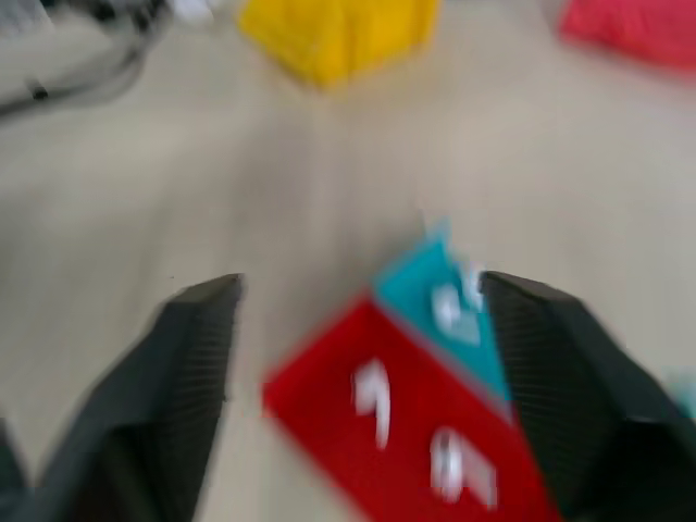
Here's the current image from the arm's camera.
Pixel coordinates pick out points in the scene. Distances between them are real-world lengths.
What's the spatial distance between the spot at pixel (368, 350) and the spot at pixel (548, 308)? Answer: 0.171 metres
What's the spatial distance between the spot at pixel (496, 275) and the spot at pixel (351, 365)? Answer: 0.148 metres
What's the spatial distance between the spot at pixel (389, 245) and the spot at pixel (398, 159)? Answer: 0.092 metres
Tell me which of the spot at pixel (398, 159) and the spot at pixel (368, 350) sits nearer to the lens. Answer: The spot at pixel (368, 350)
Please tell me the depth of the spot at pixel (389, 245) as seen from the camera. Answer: 0.285 metres
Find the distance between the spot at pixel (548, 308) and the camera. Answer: 0.075 metres
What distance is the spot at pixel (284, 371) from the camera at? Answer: 0.206 metres
